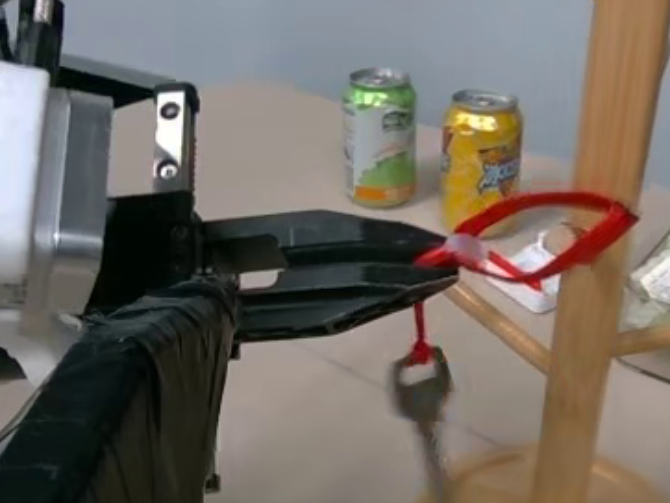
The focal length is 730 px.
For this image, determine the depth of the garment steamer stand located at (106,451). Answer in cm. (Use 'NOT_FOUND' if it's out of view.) NOT_FOUND
